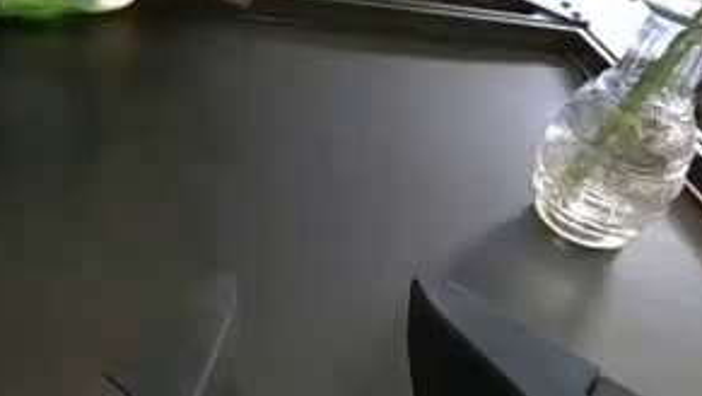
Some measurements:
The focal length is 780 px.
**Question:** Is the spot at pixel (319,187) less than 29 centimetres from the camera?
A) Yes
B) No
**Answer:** B

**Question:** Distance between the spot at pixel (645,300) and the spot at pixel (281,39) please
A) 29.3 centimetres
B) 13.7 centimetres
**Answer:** A

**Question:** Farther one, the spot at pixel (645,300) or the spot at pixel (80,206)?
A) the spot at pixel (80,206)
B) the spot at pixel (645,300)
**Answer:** B

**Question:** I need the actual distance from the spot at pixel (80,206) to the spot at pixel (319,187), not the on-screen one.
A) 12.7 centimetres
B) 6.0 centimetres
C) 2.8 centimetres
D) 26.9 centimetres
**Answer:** A

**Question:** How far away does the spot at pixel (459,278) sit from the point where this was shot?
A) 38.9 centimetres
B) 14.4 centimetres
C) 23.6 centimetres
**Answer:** A

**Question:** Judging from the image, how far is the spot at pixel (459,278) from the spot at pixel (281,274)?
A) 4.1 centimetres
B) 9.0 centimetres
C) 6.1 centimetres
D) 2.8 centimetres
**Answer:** B

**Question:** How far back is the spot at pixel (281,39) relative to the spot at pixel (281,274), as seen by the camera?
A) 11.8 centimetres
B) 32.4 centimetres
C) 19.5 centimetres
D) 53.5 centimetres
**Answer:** C

